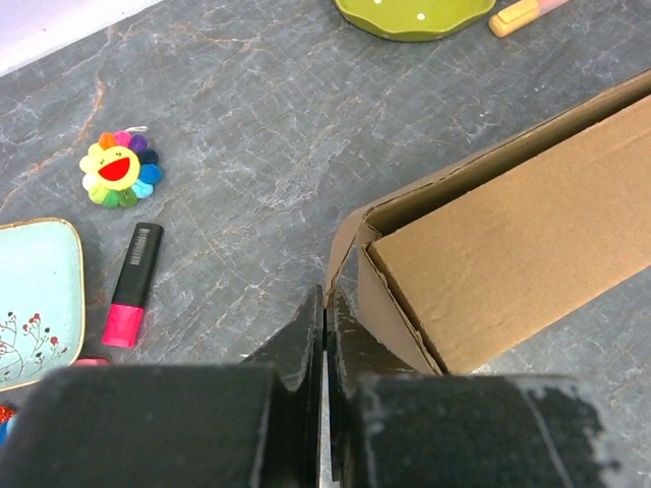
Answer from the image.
the surface at [227, 313] further from lens than the surface at [316, 56]
Options: No | Yes
No
What's the camera's distance to the surface at [359, 160]?
Options: 202 mm | 366 mm | 665 mm
366 mm
How far back from the lens is the surface at [302, 146]?
Options: 119 mm | 372 mm | 210 mm | 67 mm
372 mm
